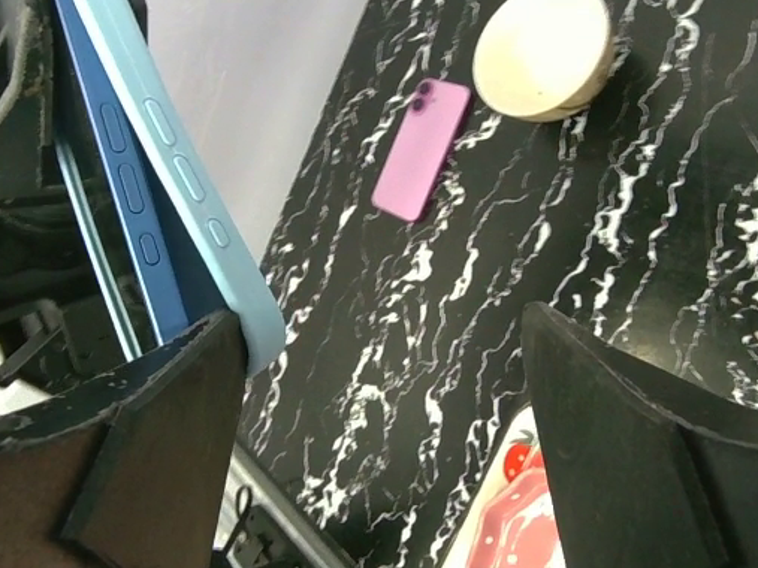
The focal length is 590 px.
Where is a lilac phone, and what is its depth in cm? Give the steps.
Position in the image: (437, 109)
Edges: (393, 214), (447, 82)
Size in pixels = sqrt((447 - 393)^2 + (214 - 82)^2) = 143 px
Actual size: about 14.6 cm
Depth = focal length * actual size / size in pixels = 590 * 14.6 / 143 = 60.2 cm
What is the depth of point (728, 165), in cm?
42.2
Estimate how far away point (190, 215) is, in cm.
13.0
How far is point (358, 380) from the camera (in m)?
0.609
